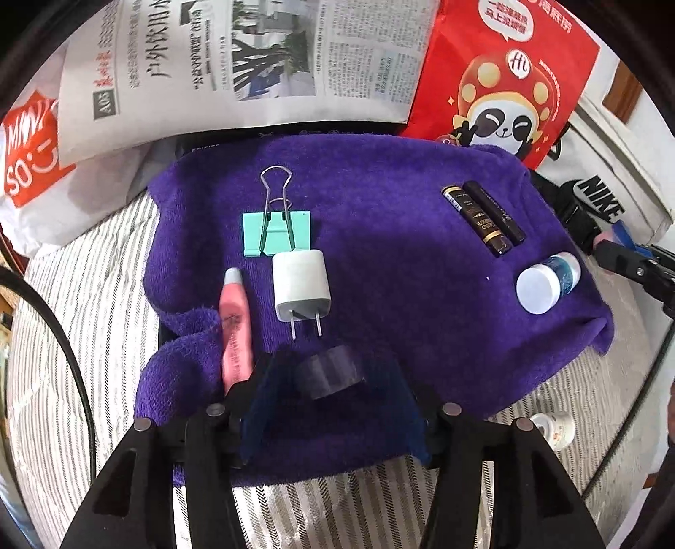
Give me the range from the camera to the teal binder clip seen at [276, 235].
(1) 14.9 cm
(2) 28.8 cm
1
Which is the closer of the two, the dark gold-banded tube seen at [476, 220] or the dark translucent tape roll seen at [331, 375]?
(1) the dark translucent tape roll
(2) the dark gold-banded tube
1
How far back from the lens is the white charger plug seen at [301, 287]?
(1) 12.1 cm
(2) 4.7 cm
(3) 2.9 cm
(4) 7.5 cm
1
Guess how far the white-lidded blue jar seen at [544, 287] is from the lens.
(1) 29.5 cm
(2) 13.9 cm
2
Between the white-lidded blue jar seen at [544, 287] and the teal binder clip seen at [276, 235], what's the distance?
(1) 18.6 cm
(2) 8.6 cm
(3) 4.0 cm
1
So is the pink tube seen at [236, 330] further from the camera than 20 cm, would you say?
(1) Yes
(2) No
2
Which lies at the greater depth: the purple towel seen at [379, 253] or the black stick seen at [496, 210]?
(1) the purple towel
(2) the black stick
2
